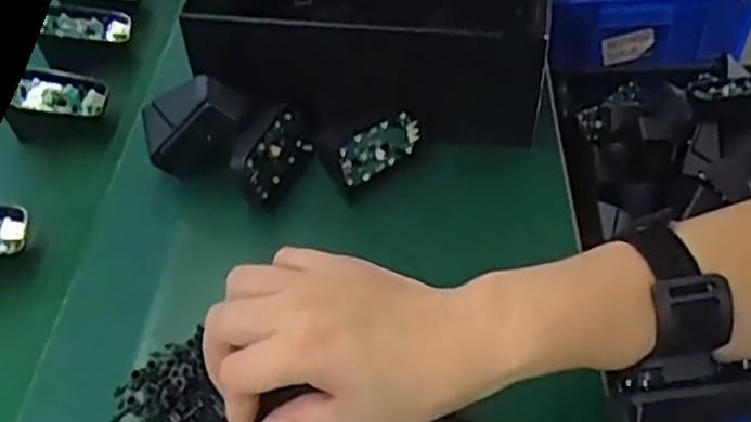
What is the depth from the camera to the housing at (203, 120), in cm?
49.3
